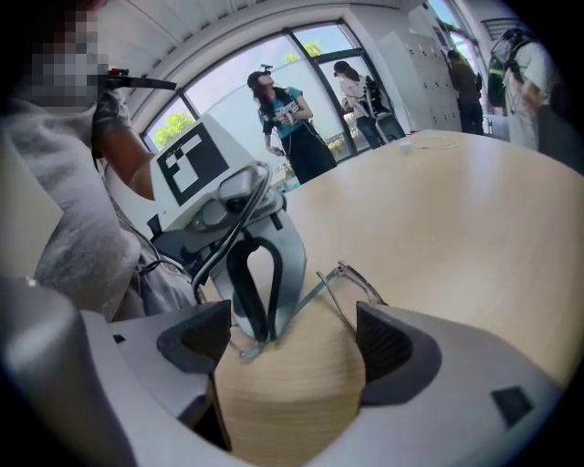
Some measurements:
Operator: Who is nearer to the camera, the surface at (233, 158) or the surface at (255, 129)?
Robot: The surface at (233, 158)
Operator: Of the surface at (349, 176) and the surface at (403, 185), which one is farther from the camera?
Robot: The surface at (349, 176)
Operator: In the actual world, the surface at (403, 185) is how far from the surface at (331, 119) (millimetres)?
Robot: 2078 mm
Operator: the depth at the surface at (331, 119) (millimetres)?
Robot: 1561 mm
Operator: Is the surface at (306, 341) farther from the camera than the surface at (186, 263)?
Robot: No
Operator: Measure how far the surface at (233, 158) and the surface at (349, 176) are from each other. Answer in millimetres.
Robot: 347 mm
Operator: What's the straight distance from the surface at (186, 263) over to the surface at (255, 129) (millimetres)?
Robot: 1807 mm
